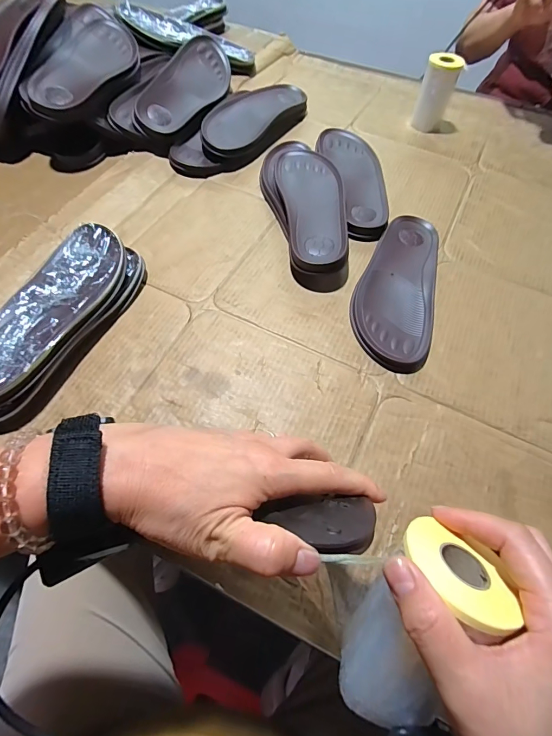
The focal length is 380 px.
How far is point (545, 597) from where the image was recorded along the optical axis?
0.580ft

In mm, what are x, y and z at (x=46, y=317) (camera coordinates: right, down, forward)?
(-246, -54, 405)

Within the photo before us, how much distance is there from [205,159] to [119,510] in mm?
611

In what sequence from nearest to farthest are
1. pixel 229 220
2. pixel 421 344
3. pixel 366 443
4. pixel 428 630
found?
pixel 428 630
pixel 366 443
pixel 421 344
pixel 229 220

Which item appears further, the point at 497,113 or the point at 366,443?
the point at 497,113

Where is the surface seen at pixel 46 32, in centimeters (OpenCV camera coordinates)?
(-34.1, -50.0, 56.3)

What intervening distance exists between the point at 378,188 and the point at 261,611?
576 millimetres

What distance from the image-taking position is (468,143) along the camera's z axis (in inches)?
27.18

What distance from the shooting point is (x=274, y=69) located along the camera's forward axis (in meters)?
0.804

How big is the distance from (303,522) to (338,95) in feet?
2.858

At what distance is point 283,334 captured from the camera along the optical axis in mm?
449

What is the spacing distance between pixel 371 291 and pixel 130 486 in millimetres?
385

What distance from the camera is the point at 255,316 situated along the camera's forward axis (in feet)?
1.517

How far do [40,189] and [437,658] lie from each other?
0.710 metres

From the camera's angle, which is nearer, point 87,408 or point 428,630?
point 428,630

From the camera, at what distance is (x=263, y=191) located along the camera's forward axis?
59.6cm

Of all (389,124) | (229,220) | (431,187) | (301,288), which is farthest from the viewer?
(389,124)

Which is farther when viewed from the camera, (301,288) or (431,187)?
(431,187)

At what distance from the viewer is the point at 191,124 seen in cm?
62.6

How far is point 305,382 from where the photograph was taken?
41.8 centimetres

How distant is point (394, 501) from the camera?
1.190ft

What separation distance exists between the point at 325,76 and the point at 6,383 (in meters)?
0.862

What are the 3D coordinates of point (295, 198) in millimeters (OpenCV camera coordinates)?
(28, -240, 536)
